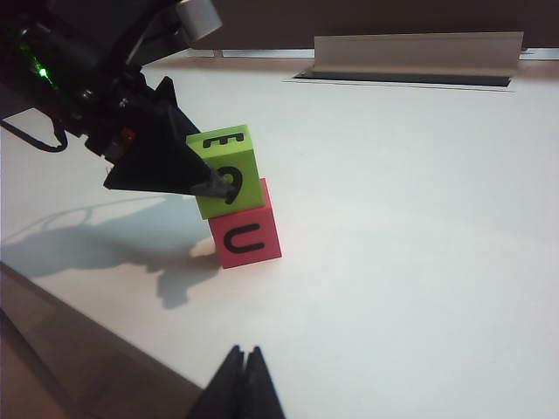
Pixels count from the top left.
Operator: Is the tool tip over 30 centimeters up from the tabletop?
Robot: No.
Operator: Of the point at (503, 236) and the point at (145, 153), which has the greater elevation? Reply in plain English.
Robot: It's the point at (145, 153).
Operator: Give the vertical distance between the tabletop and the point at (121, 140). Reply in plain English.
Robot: Its height is 13.2 centimeters.
